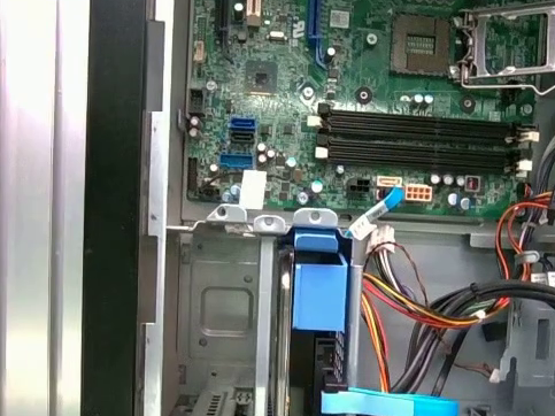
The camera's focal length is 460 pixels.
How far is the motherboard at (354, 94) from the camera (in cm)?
32.2
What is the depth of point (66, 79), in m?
0.32
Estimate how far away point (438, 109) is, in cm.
31.9
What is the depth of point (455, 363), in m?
0.34
